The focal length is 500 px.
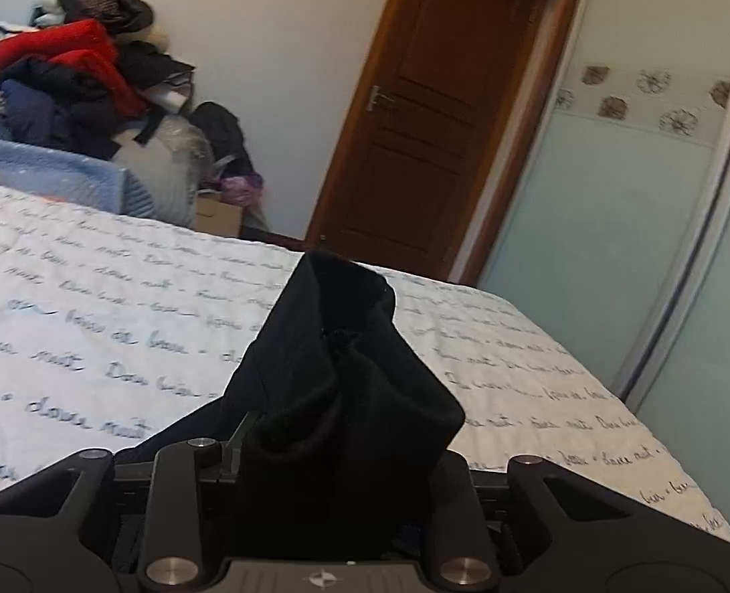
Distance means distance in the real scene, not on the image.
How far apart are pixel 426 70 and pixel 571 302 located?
5.467ft

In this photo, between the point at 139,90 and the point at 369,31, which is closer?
the point at 139,90

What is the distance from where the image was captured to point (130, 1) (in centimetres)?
161.3

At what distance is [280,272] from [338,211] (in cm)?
192.0

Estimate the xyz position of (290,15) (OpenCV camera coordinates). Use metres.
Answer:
(-0.335, -1.370, 2.141)

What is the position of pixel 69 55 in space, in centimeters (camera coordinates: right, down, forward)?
(-103.6, -88.0, 141.2)

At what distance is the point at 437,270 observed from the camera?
2847 millimetres

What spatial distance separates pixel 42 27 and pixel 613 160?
2189mm

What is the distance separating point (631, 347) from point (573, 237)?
0.385m

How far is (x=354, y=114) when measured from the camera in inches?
94.94

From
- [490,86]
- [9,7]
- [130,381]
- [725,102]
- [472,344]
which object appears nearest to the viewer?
[130,381]

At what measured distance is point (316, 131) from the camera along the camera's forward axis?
241.8cm

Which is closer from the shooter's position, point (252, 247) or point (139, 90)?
point (252, 247)

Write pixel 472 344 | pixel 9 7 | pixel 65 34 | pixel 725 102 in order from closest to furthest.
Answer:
1. pixel 472 344
2. pixel 725 102
3. pixel 65 34
4. pixel 9 7

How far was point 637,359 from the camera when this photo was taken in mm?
972

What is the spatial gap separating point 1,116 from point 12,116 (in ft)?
0.155

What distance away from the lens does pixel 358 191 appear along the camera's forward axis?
2560 millimetres

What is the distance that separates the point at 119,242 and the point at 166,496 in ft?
2.029

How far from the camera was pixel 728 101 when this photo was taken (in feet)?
2.707

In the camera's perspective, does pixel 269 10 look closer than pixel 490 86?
Yes

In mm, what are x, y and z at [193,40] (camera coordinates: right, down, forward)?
(-792, -1231, 2067)

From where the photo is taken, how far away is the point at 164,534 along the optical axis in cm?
6.4

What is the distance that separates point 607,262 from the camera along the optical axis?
1.138 m
